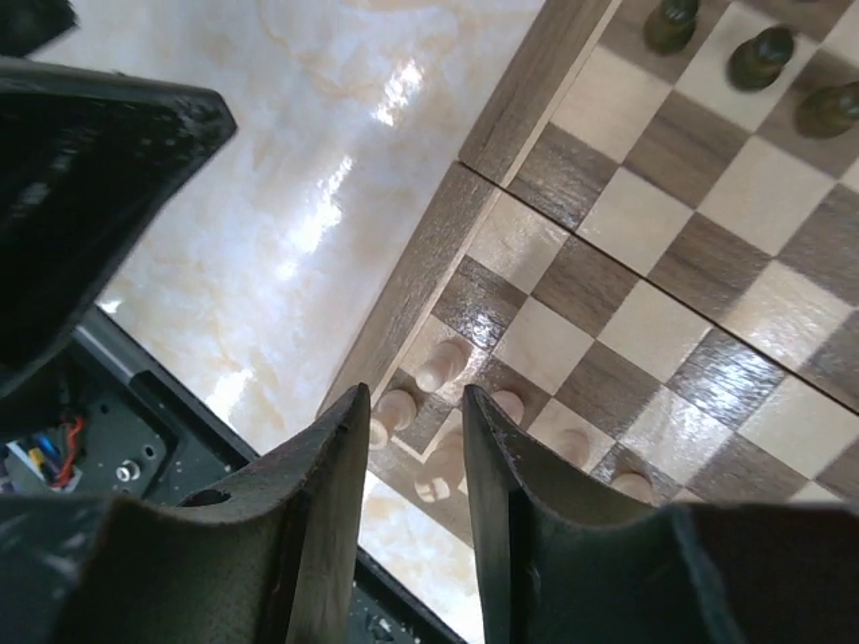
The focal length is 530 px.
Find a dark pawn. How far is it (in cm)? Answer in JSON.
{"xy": [756, 63], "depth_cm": 15.0}
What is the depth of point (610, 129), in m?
0.187
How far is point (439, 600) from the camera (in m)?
0.286
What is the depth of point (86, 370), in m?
0.323
